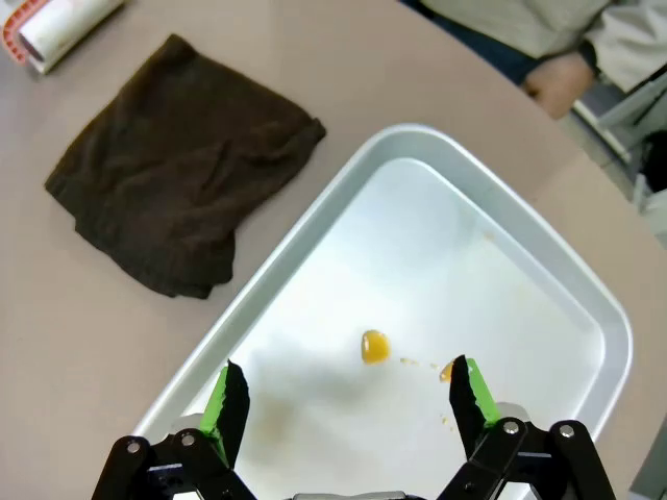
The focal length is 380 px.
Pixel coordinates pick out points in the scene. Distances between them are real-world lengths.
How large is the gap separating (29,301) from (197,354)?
152 mm

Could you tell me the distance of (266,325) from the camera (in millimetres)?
238

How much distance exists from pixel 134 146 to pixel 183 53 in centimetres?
8.7

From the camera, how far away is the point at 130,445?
8.6 cm

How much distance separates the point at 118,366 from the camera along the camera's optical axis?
0.223m

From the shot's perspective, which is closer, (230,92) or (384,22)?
(230,92)

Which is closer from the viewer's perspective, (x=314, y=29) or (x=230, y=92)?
(x=230, y=92)

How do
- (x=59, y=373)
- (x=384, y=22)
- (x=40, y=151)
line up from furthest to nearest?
(x=384, y=22)
(x=40, y=151)
(x=59, y=373)

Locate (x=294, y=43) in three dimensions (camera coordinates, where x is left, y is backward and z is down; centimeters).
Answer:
(3.3, -28.3, -17.8)

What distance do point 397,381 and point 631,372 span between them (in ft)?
0.819

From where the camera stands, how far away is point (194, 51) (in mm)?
259

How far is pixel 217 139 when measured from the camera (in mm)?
247

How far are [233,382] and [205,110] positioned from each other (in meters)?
0.202

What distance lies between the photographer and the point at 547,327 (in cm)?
27.0

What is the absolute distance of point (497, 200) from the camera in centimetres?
27.0

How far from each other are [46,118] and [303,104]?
0.739ft

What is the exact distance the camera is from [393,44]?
0.974 feet

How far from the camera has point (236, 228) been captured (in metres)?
0.247

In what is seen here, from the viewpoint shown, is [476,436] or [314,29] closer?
[476,436]

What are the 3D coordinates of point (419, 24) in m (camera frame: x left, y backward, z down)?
(-0.081, -0.307, -0.219)

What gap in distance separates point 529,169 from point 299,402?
26.4 centimetres

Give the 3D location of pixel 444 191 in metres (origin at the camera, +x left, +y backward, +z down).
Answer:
(-0.083, -0.274, -0.049)

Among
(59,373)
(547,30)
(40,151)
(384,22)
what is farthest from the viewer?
(547,30)
